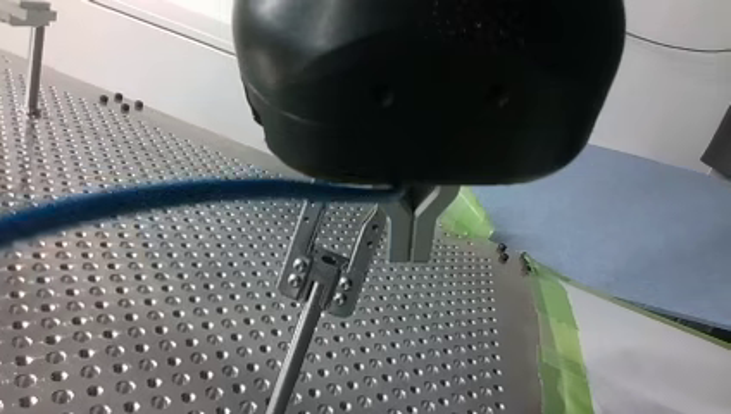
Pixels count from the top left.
The Euclidean distance from the small metal clip located at (331, 268) to the thin metal post located at (292, 366) measures 50 mm.
The Euclidean distance from pixel (693, 228) to pixel (447, 299) measures 581 mm.
The Euclidean distance from pixel (688, 118) to pixel (324, 359) measures 1148 mm.
The Euclidean distance from pixel (431, 176) to pixel (93, 25) measures 1260 mm.
In this image, the depth of the thin metal post located at (292, 366) is roughly 219 mm.
From the viewpoint of this photo, pixel (688, 118) is 1164 mm away.
